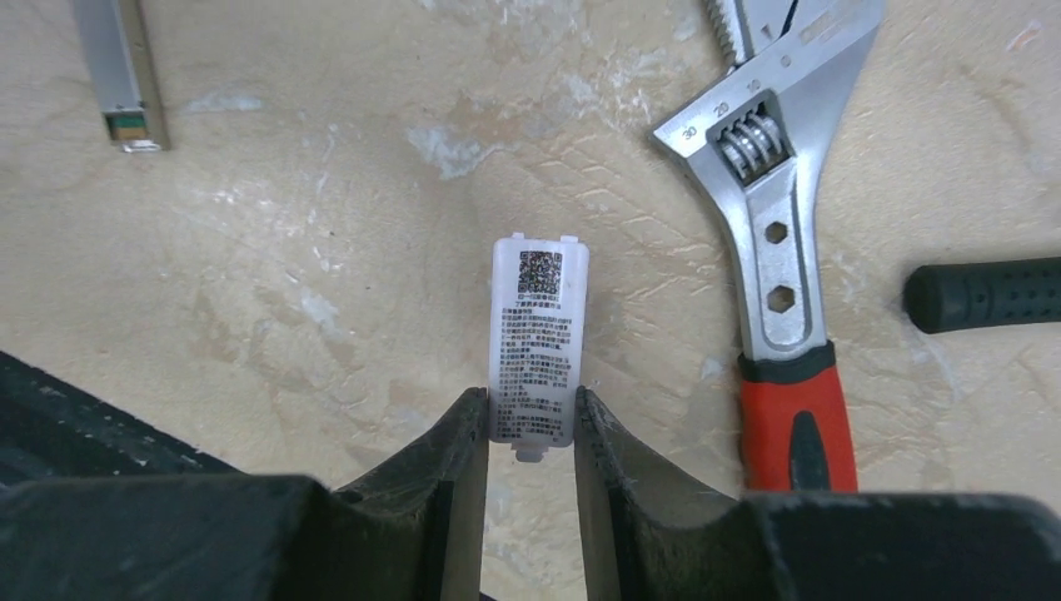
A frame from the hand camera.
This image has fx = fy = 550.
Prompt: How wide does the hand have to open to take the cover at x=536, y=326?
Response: 2.4cm.

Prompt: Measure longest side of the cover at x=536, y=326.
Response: 6.1cm.

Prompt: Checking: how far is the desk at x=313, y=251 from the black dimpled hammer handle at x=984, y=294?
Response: 20.6cm.

